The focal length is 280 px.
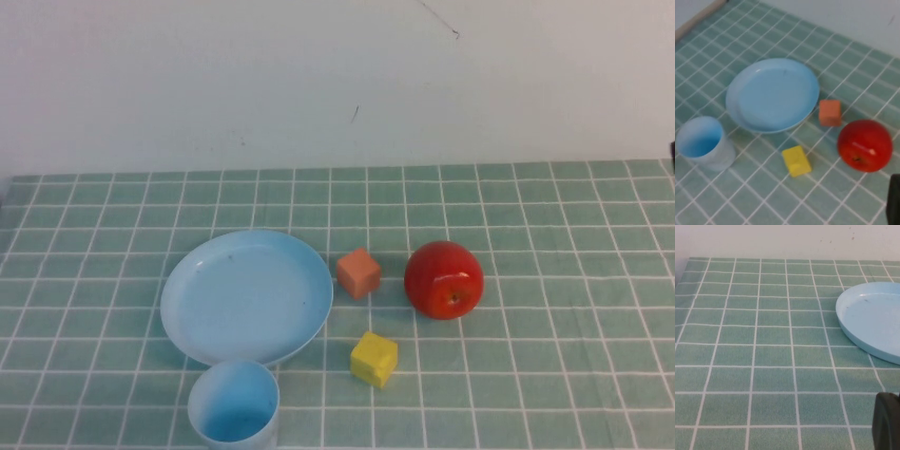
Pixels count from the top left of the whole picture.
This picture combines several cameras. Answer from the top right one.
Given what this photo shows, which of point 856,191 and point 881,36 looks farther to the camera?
point 881,36

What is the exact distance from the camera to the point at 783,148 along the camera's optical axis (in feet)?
1.630

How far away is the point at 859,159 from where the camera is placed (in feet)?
1.347

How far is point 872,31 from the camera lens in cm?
56.4

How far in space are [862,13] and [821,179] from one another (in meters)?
0.327

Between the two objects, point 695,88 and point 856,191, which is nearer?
point 856,191

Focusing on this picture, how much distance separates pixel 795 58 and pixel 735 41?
0.162 metres

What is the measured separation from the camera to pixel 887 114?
0.502 m

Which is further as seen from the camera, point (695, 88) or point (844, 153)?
point (695, 88)

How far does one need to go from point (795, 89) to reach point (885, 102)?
0.565ft

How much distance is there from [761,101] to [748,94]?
35 mm

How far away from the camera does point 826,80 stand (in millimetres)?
568

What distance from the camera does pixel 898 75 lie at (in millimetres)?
544

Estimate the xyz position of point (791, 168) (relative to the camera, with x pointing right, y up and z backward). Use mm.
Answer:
(6, -87, -437)

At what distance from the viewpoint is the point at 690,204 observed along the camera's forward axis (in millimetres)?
475

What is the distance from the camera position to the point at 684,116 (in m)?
0.580

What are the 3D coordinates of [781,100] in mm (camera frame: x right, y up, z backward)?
(-12, 24, -555)

